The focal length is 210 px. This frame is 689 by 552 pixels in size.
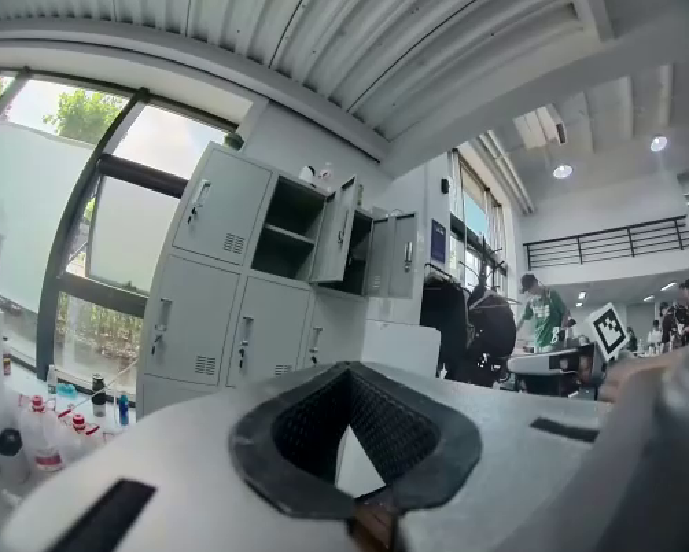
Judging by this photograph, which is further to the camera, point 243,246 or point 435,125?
point 435,125

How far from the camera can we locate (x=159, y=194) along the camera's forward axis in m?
1.063

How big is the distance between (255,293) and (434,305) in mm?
1407

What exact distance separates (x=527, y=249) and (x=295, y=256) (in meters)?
6.712

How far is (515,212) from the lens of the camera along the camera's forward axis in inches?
189.41

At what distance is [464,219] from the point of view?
3.300 metres

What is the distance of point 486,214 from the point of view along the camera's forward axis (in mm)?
4186

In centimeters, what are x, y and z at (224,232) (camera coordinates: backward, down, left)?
(-68.7, -15.4, 44.0)

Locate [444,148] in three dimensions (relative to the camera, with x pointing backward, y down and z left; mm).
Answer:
(-1377, -991, -789)

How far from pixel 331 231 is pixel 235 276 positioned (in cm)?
40.0

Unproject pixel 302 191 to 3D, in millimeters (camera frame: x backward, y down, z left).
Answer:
(-890, -384, 191)

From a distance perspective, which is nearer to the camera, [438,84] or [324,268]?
[324,268]

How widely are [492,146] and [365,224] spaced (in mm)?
4564

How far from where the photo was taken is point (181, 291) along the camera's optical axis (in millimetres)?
598

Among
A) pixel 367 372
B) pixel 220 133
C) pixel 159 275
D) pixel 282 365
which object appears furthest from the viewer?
pixel 220 133

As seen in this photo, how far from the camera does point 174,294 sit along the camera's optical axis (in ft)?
1.918

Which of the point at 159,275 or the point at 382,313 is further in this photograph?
the point at 382,313

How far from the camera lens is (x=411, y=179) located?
205.2 cm

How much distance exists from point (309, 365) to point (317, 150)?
1.475m

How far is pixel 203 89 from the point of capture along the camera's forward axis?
3.229 feet

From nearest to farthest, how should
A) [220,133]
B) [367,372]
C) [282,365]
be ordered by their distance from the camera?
[367,372]
[282,365]
[220,133]

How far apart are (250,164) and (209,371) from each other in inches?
32.04

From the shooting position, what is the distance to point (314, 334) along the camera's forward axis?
2.832 ft
